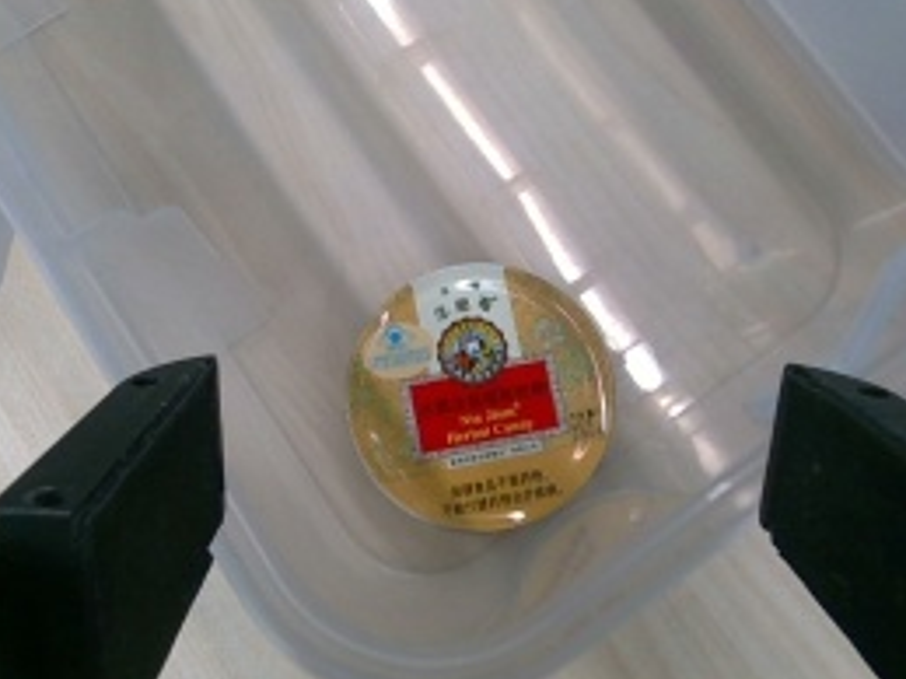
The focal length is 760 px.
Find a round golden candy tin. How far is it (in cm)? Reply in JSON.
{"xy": [477, 376], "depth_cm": 19.9}
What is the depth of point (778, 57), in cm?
24.7
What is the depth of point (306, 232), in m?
0.233
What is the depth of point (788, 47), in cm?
24.8
